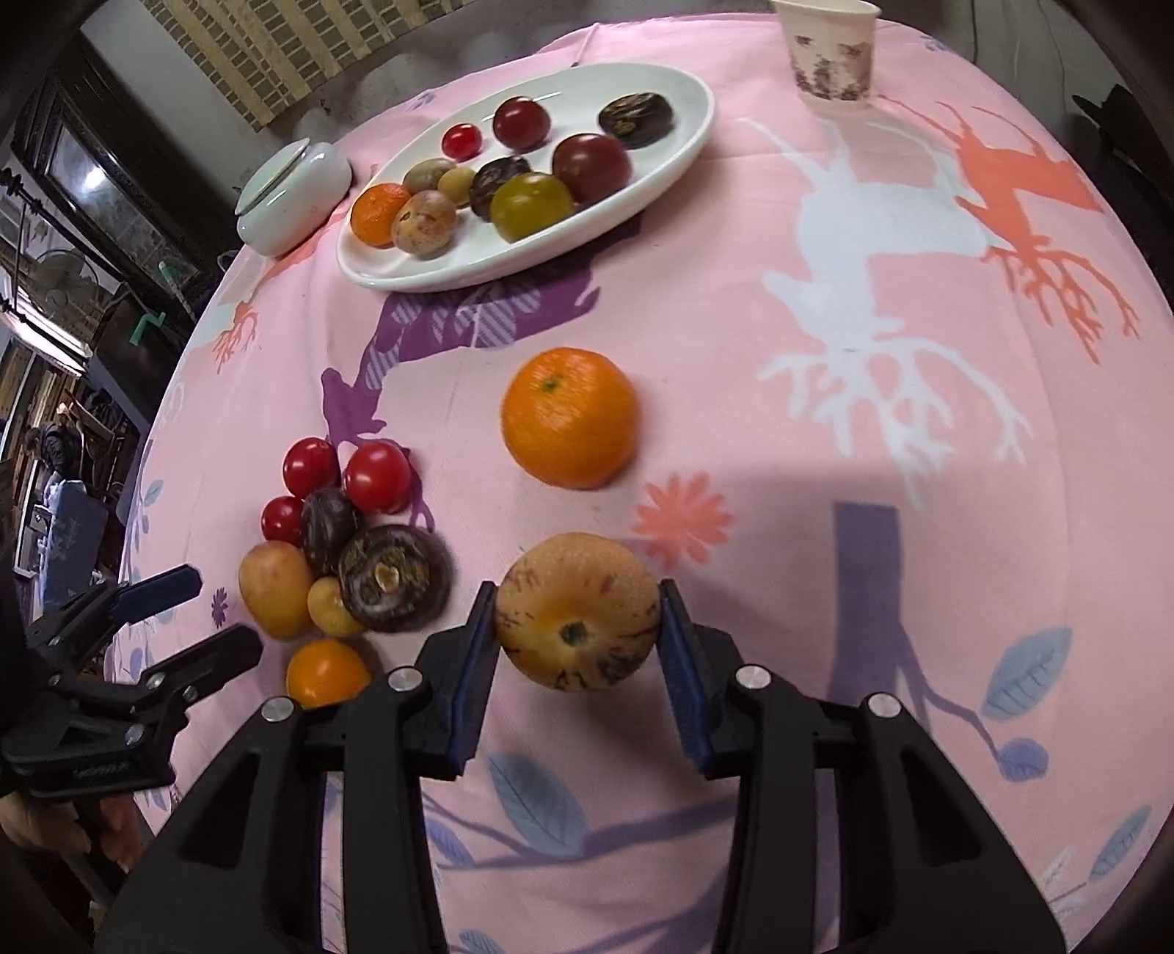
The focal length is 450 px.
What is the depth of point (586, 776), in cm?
12.6
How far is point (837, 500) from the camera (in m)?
0.129
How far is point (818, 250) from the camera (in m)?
0.159
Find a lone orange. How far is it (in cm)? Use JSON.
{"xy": [569, 417], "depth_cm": 13.4}
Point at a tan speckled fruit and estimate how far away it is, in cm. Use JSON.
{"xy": [576, 610], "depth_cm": 10.0}
